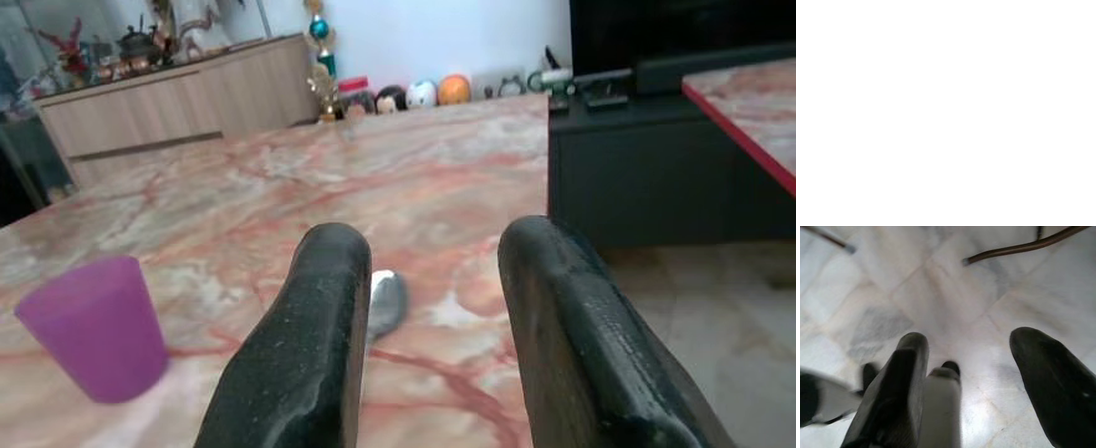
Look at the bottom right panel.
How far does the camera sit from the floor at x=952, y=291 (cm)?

Roughly 64.0 centimetres from the viewpoint.

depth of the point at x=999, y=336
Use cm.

61.5 centimetres from the camera.

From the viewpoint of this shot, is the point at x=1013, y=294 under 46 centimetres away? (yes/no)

No

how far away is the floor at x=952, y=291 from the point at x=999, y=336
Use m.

Roughly 0.219 metres.

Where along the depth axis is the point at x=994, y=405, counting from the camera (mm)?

Depth: 607 millimetres.

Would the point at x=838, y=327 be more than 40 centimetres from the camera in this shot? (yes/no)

Yes

